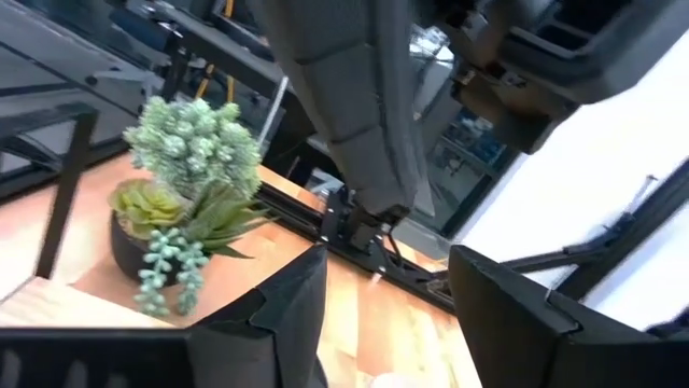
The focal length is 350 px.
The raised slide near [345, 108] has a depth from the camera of 8.5 centimeters.
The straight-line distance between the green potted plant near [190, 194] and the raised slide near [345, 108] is 32.0 centimeters.
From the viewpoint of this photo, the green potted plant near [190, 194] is 35.9 centimeters away.
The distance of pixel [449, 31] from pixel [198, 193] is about 29.4 centimeters.
